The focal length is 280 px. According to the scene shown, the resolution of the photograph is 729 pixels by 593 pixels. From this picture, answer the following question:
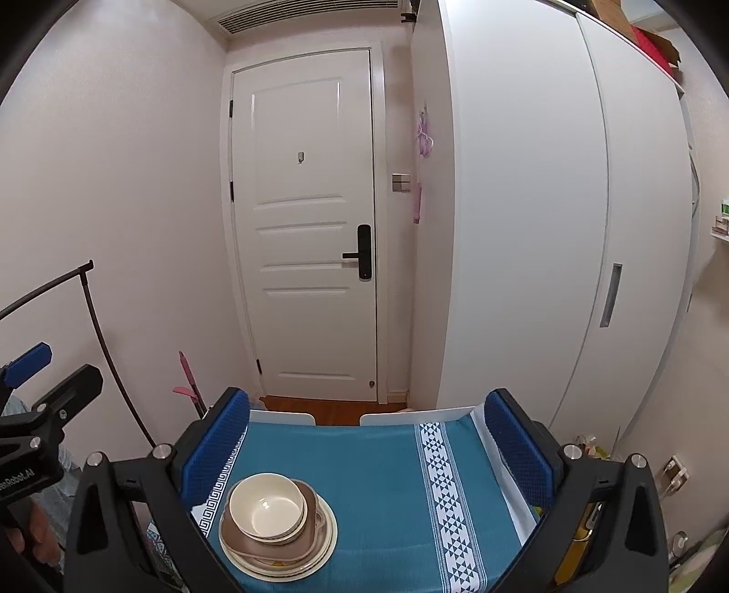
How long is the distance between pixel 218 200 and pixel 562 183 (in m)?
1.352

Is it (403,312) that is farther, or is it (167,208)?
(403,312)

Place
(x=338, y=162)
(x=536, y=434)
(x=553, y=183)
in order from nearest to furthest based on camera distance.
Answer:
(x=536, y=434) → (x=553, y=183) → (x=338, y=162)

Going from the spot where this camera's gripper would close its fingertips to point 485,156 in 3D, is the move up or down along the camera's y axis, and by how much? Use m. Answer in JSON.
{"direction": "up", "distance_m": 0.346}

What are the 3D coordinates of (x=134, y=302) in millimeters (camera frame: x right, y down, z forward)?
(-762, -19, 694)

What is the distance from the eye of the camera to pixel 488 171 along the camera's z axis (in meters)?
0.488

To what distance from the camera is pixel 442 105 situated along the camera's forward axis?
0.506 meters

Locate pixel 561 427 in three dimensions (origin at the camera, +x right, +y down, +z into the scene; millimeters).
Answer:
(711, 434, 771)

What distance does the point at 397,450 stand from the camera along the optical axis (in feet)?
1.648

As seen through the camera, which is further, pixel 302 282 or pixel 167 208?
pixel 302 282

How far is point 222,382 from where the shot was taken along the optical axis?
123.9cm

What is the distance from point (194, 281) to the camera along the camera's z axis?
1029 millimetres

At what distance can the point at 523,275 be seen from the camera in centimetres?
57.5

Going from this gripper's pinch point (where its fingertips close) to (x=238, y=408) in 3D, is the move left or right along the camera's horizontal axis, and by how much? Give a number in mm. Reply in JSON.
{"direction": "left", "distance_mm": 51}

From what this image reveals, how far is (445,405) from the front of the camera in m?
0.754

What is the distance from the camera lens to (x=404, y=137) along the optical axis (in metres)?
1.053

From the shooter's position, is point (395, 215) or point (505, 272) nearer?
point (505, 272)

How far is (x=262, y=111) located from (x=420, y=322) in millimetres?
1207

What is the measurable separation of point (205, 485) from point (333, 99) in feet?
4.454

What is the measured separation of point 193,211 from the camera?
96.9 centimetres

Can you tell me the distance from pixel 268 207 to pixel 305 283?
1.377 ft

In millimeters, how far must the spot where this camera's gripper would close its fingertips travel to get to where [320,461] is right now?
445

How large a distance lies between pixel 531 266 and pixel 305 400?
4.901ft

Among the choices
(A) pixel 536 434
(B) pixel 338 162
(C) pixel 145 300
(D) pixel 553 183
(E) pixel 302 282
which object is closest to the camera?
(A) pixel 536 434

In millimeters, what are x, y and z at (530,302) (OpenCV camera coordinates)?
(402, -14, 601)

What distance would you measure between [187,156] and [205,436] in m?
1.228

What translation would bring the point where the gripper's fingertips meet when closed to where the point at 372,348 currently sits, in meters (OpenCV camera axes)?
(0.038, 0.180, 1.370)
